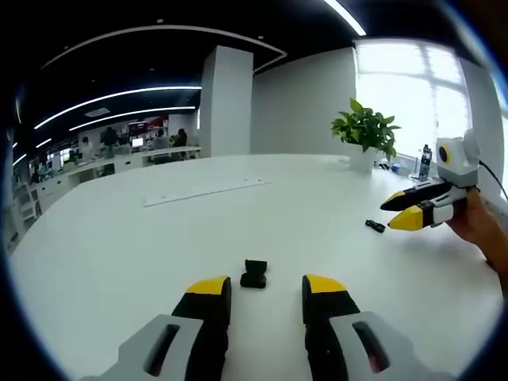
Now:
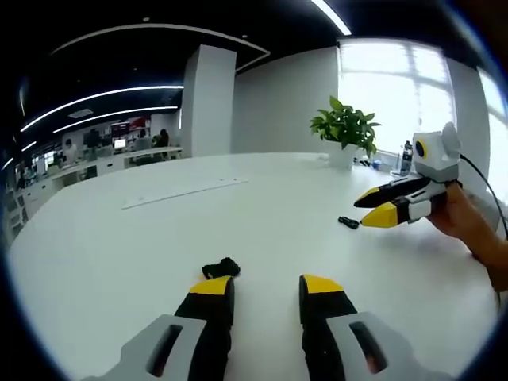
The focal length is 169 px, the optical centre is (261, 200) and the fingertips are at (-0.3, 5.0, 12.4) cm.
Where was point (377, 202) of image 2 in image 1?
[403, 206]
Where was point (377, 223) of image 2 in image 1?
[404, 226]
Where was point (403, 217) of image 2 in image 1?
[427, 221]
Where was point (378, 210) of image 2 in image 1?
[405, 213]
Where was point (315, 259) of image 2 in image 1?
[336, 262]
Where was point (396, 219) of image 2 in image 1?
[421, 222]
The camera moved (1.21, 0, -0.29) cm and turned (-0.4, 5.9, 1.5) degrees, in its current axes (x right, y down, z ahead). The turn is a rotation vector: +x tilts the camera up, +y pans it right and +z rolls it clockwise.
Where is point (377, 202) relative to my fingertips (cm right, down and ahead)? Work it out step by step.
Same point in image 1: (403, 206)
Lens distortion: too large to triangulate
Depth by eye ≈ 22.1 cm
Right of the camera ≈ 18.3 cm
Down from the camera ≈ 0.4 cm
Offset = (right, down, depth) - fingertips = (18.3, 0.4, 22.1) - (-0.3, 5.0, 12.4) = (18.6, -4.6, 9.7) cm
If I closed now, would that point be between the fingertips? no
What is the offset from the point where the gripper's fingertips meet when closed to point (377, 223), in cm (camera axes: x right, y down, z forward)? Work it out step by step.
Same point in image 1: (404, 226)
Lens distortion: too large to triangulate
Depth by eye ≈ 16.8 cm
Right of the camera ≈ 14.0 cm
Down from the camera ≈ 2.8 cm
Offset = (right, down, depth) - fingertips = (14.0, 2.8, 16.8) - (-0.3, 5.0, 12.4) = (14.3, -2.2, 4.4) cm
If I closed now, would that point be between the fingertips? no
